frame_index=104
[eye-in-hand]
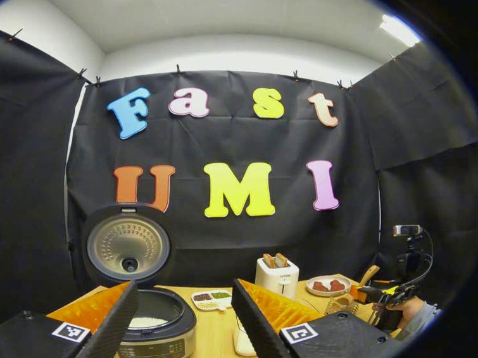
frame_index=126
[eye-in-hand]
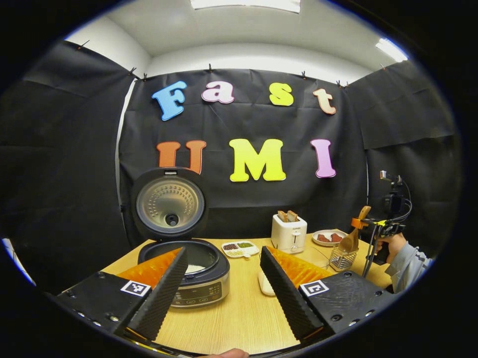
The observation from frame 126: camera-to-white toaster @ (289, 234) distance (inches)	22.0
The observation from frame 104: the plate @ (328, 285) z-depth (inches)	26.0
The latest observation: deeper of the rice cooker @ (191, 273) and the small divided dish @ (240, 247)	small divided dish
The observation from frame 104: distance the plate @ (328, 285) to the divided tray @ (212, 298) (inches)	18.5
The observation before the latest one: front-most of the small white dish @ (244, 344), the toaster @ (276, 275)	small white dish
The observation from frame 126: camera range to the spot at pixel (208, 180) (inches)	34.6
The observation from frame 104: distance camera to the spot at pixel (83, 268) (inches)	26.9
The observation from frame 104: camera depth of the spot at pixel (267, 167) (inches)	39.2
